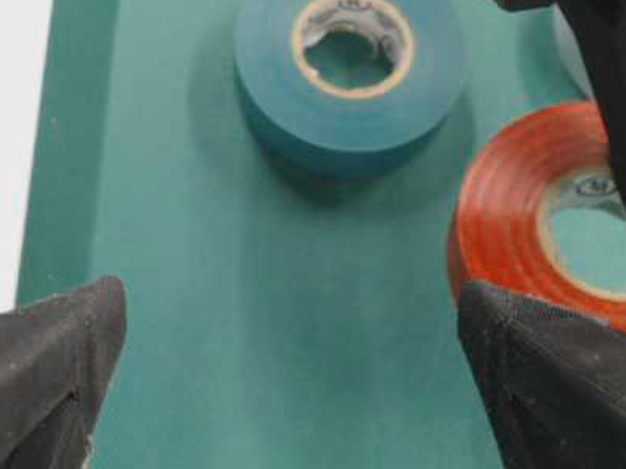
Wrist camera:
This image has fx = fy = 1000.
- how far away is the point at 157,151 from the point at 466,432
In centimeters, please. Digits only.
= 12.1
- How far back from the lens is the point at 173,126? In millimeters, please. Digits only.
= 300
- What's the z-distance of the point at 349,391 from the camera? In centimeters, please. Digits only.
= 27.8
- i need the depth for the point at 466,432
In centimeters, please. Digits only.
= 27.8
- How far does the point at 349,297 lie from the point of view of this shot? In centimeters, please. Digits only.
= 28.8
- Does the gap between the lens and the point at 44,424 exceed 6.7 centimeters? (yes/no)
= yes
